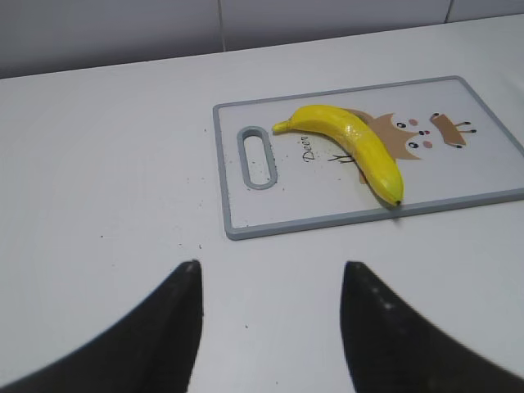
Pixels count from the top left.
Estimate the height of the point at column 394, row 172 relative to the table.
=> 0.036 m
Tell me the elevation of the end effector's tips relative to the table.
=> 0.245 m
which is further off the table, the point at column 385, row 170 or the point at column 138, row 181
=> the point at column 385, row 170
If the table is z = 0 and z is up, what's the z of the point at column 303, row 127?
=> 0.015 m
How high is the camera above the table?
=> 0.356 m
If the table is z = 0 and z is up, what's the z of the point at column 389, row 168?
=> 0.037 m
